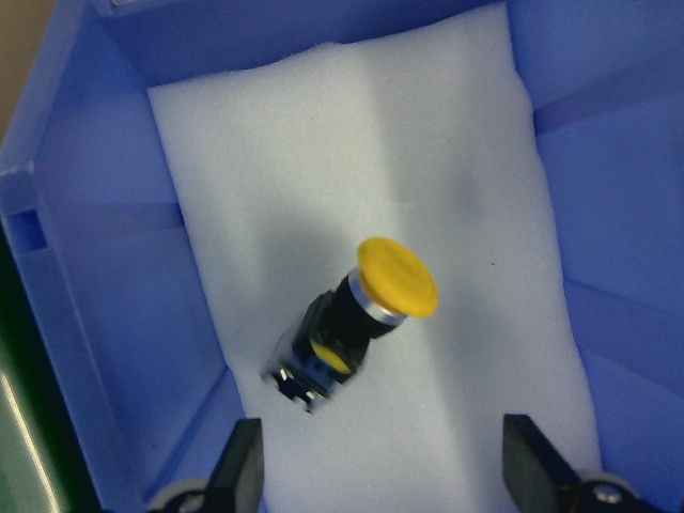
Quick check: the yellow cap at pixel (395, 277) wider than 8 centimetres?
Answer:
no
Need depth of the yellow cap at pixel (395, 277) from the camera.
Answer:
about 0.189 metres
